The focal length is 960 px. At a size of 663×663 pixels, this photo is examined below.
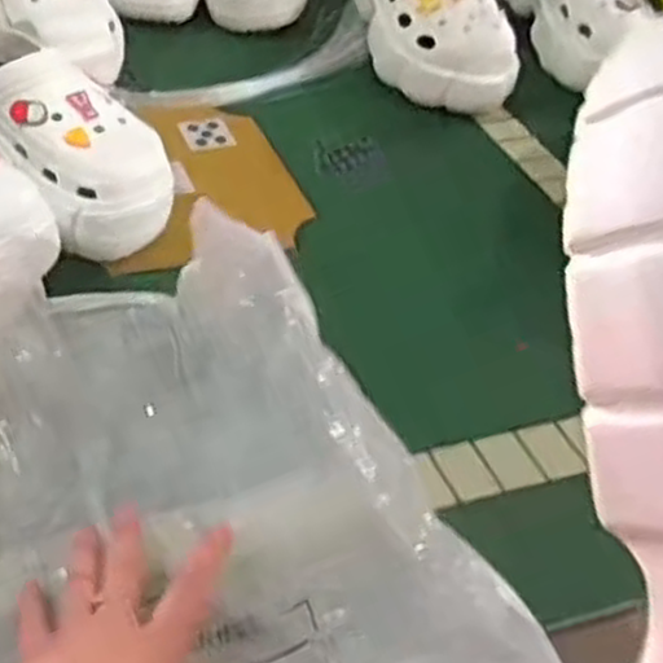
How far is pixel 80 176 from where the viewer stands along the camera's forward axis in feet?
2.175

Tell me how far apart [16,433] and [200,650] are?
0.561ft

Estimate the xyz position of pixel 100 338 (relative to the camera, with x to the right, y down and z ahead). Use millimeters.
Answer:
(-157, 5, 635)

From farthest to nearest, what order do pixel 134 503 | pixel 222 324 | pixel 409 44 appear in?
pixel 409 44
pixel 222 324
pixel 134 503

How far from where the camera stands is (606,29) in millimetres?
987

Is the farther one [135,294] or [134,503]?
[135,294]

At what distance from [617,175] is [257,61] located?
83.2cm

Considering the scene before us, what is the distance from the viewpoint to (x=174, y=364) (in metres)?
0.630

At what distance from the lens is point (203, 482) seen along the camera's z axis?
571 mm

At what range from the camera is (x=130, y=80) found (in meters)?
0.903

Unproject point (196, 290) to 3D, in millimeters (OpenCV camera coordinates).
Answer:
(-91, -28, 628)

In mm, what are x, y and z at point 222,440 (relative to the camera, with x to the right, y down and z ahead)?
(-69, 66, 595)

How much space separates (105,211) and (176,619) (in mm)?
315

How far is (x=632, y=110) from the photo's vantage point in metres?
0.245

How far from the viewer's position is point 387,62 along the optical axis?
948 mm

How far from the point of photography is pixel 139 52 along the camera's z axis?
3.298ft

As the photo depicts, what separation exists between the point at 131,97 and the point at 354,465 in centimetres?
50.1

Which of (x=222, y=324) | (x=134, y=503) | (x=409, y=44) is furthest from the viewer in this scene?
(x=409, y=44)

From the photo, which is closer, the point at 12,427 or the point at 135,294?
the point at 12,427

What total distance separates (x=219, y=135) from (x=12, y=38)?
0.201 m

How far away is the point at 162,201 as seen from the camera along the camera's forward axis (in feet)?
2.265

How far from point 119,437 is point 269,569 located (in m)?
0.122
